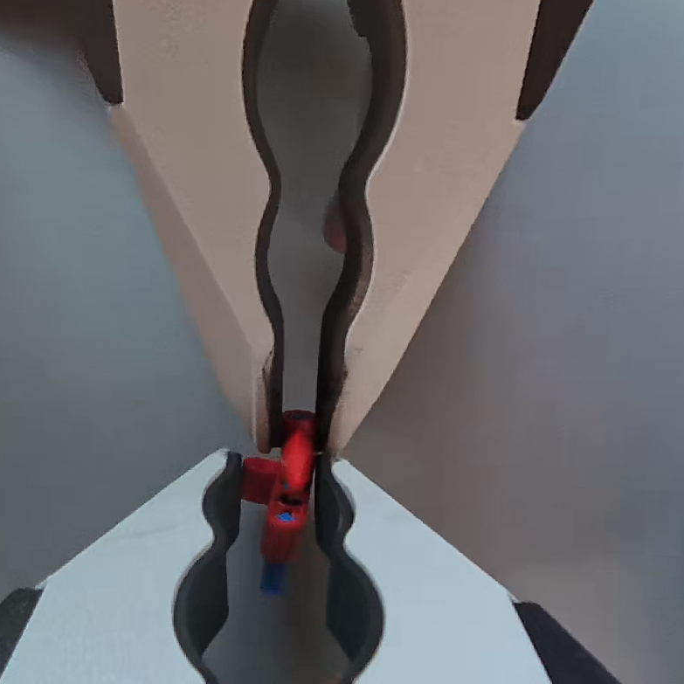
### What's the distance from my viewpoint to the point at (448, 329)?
17.6 cm

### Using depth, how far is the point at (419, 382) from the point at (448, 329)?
1.5 cm

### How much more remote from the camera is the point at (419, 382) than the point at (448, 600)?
8.0 cm

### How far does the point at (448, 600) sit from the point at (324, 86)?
15.4 cm

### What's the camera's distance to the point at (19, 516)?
15.9 cm

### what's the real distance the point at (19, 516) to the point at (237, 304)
8.4 cm

